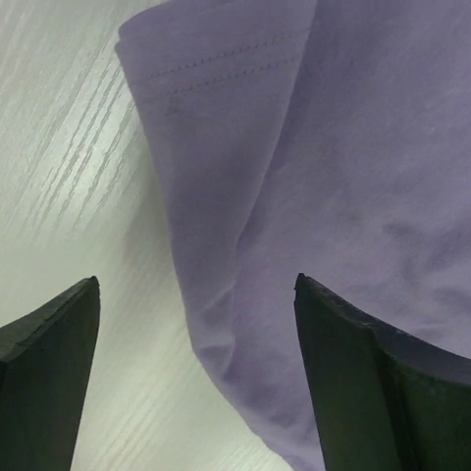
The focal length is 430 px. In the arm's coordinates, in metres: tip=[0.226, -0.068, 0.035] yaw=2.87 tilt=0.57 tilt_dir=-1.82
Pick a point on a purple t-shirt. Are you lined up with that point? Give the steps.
Purple t-shirt: pixel (379, 132)
Where the gripper would land: (198, 264)
Gap right in the picture: about 0.066 m
Gap up in the picture: about 0.053 m
Picture right, in the arm's axes = (cos(yaw), sin(yaw)) = (cos(2.87), sin(2.87)) = (-0.963, 0.268)
Picture up, in the arm's axes = (-sin(yaw), cos(yaw)) = (-0.268, -0.963)
Move = gap right * picture right + gap up * picture up = 0.066 * (-0.963, 0.268) + 0.053 * (-0.268, -0.963) = (-0.078, -0.033) m
Target = tip + move = (0.226, -0.068) + (-0.078, -0.033) = (0.148, -0.101) m
Distance to move = sqrt((-0.078)^2 + (-0.033)^2) = 0.085 m
Lined up (within 0.02 m)? 0.085 >= 0.02, so no
